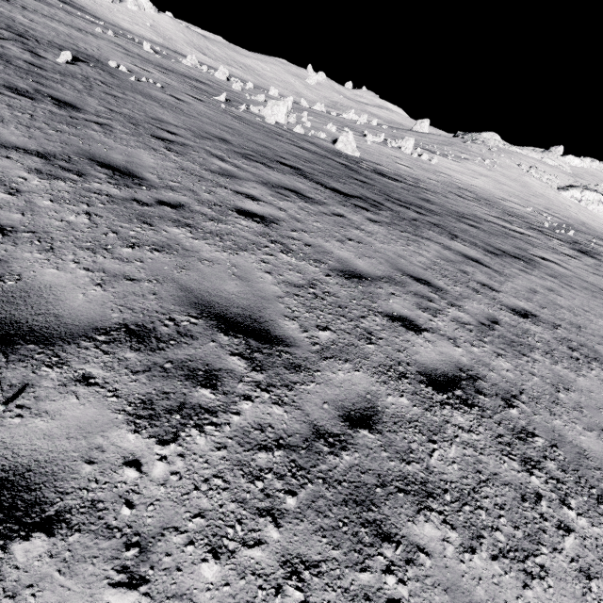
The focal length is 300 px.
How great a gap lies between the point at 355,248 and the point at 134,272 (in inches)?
161

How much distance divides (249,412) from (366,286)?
3.02 m

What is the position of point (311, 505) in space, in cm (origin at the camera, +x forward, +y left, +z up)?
(188, -6, -127)

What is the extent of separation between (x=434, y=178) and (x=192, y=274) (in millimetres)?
26385

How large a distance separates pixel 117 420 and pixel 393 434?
6.81 ft

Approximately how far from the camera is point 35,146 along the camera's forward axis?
4684mm

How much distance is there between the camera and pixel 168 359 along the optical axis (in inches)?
93.7

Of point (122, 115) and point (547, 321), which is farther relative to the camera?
point (122, 115)

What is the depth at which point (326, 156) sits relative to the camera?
15648mm

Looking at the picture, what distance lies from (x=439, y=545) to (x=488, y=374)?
2525mm

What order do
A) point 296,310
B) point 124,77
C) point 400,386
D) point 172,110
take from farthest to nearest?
point 124,77, point 172,110, point 296,310, point 400,386

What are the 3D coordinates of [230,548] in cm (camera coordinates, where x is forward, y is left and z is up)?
(157, 37, -129)

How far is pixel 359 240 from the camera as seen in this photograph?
21.2 feet

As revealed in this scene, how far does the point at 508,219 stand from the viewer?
2038 cm

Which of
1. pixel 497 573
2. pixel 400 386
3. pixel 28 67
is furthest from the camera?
pixel 28 67

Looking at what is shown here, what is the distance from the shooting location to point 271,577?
1539 millimetres

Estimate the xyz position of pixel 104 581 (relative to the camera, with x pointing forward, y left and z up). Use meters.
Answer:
(1.33, 0.87, -1.24)

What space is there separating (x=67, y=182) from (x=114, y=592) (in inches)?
184

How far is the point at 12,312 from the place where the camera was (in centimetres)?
224

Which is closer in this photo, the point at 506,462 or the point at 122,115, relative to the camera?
the point at 506,462

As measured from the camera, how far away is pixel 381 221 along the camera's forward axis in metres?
8.50

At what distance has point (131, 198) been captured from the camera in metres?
4.39

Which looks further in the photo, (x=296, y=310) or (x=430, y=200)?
(x=430, y=200)
